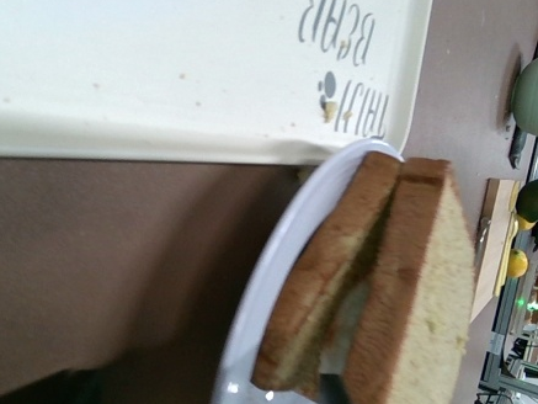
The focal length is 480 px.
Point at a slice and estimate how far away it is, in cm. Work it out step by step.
Location: (337, 255)
Edges: (274, 390), (381, 154)
Size in the image = sqrt((381 - 274)^2 + (390 - 154)^2) = 259 px
Physical size ≈ 11.3 cm
Depth = focal length * physical size / size in the image = 480 * 11.3 / 259 = 20.9 cm
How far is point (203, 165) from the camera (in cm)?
18.0
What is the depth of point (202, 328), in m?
0.199
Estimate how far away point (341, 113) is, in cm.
26.2
